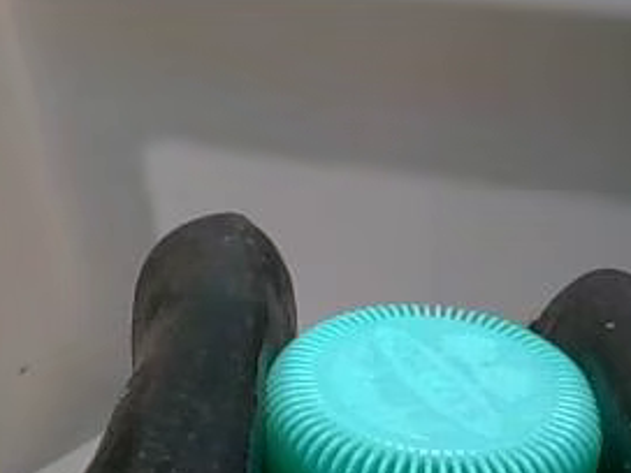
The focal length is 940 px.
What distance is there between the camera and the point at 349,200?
271mm

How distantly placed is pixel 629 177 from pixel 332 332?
163mm

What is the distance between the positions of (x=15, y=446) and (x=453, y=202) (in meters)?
0.191

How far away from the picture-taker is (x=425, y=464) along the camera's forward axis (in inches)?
2.67

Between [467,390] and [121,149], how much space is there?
0.786 feet

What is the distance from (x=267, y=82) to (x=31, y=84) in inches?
3.22

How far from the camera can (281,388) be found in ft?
0.250

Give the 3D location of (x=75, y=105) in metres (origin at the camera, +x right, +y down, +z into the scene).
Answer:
(-0.075, -0.040, 0.296)

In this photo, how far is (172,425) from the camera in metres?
0.067

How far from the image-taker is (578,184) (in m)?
0.234

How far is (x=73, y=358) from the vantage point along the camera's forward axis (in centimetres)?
34.5

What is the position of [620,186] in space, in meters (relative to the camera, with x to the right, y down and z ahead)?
(0.075, -0.012, 0.229)

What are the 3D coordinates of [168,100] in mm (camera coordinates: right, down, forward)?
(-43, -40, 281)

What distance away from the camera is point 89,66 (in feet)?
0.936

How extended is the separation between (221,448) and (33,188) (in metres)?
0.264

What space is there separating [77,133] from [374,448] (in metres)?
0.251

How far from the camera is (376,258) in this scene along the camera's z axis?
27.9 centimetres

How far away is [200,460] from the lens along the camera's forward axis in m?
0.064
